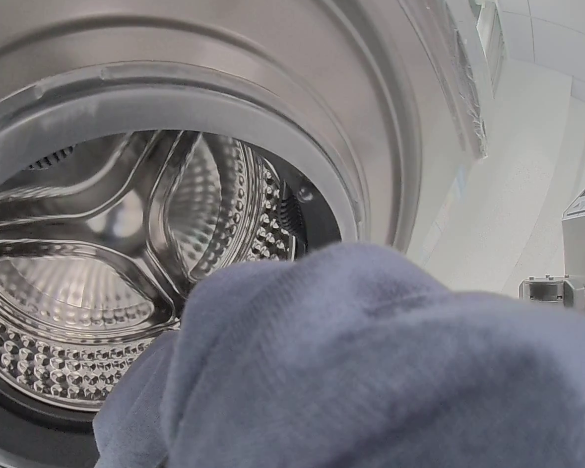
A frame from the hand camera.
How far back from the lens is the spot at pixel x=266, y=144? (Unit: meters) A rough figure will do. 0.11 m
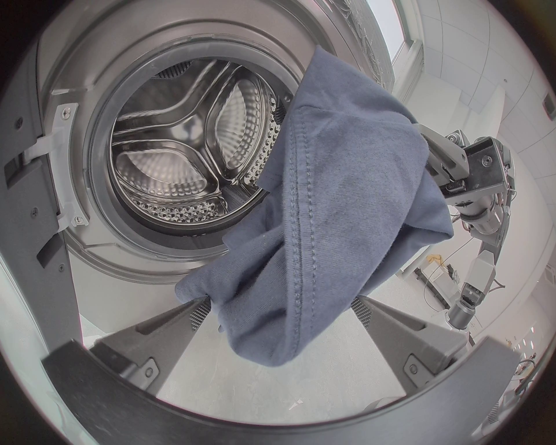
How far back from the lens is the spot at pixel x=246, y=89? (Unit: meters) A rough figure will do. 0.34 m
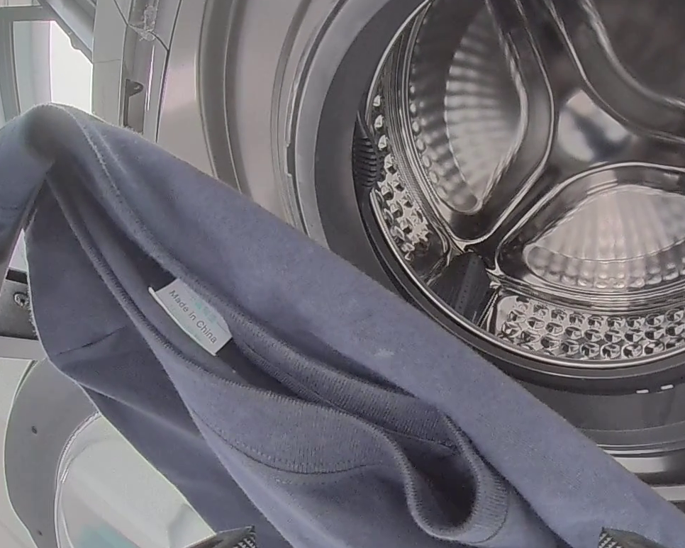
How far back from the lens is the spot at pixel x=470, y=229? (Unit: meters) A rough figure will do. 0.52 m
